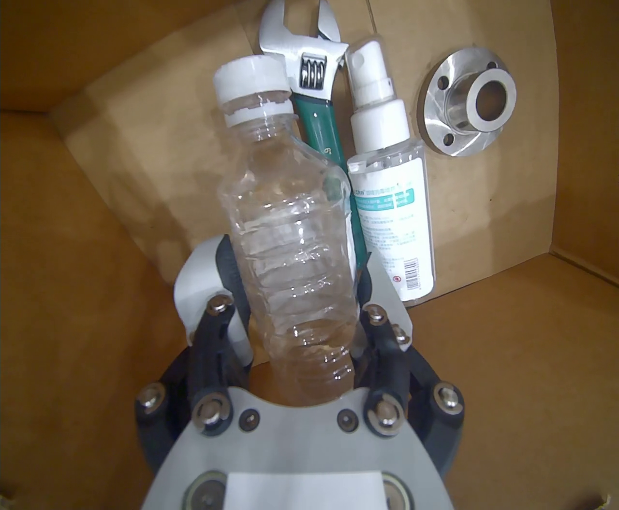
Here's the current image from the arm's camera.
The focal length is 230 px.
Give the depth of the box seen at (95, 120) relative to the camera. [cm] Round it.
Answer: Roughly 13 centimetres.
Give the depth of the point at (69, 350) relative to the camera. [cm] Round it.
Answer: Roughly 10 centimetres.
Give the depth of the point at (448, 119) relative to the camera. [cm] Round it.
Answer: Roughly 14 centimetres.
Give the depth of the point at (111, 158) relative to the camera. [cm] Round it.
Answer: Roughly 14 centimetres.
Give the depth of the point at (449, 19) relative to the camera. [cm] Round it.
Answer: Roughly 12 centimetres.
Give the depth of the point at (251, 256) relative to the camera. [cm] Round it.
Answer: Roughly 10 centimetres.
